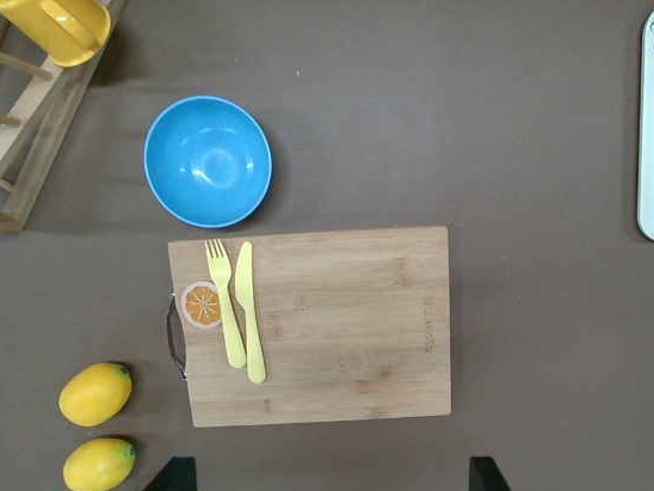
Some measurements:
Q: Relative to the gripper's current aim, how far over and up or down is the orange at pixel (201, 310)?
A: 0.184 metres left, 0.006 metres up
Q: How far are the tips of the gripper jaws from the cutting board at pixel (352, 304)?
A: 0.392 metres
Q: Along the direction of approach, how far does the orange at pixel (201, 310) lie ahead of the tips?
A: 0.389 metres
